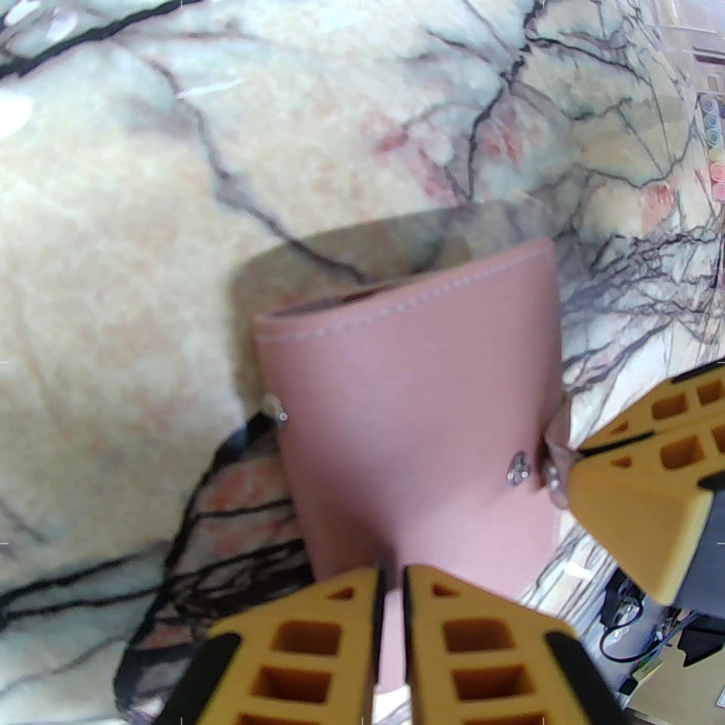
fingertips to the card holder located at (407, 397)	3.9 cm.
